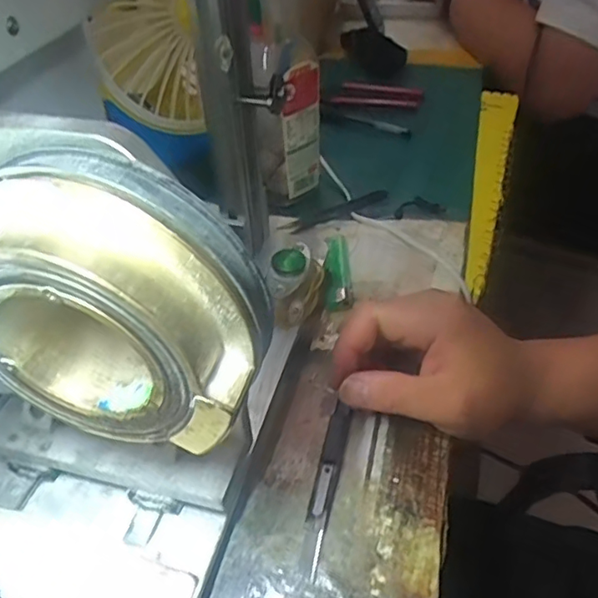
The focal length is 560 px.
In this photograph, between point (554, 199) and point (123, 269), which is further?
point (554, 199)

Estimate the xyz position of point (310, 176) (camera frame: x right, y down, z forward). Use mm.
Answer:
(10, -111, 509)

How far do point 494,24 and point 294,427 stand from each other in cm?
60.3

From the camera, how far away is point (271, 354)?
35.8 centimetres

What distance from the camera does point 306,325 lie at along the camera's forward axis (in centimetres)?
40.1

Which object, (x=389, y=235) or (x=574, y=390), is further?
(x=389, y=235)

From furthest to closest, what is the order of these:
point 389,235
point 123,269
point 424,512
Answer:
point 389,235
point 424,512
point 123,269

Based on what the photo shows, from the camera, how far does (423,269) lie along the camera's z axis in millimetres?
421

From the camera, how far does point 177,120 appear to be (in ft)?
1.587

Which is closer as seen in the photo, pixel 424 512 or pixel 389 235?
pixel 424 512

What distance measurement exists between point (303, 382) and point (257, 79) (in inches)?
9.79

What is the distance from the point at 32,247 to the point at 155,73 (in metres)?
0.355

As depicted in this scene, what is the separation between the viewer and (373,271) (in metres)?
0.431

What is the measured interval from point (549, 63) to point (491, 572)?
58.8 cm

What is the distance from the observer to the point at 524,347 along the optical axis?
0.327 meters

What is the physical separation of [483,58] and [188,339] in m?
0.721

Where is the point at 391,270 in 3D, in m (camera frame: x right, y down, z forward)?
(0.070, -0.022, 0.427)

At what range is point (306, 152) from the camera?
48.3cm

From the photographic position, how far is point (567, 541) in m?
0.494

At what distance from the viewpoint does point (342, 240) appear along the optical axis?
0.460 meters

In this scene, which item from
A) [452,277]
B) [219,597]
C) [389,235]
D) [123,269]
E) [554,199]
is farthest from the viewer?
[554,199]

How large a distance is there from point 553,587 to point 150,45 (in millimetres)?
568

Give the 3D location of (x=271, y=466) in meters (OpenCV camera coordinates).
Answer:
(-0.016, 0.097, 0.327)
